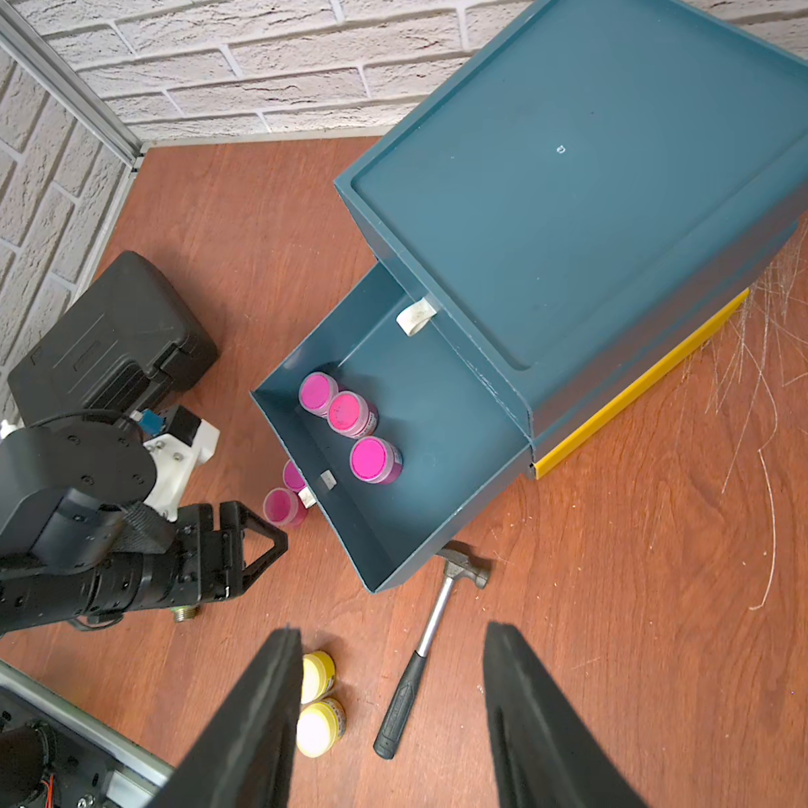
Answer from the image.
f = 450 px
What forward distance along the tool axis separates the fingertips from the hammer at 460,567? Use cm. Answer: In the pointing direction, the distance still to close between the jaws and the hammer at 460,567 is 22.6 cm.
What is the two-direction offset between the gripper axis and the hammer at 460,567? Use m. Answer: To center the hammer at 460,567 on the tool axis, the gripper moves 0.054 m right and 0.210 m down.
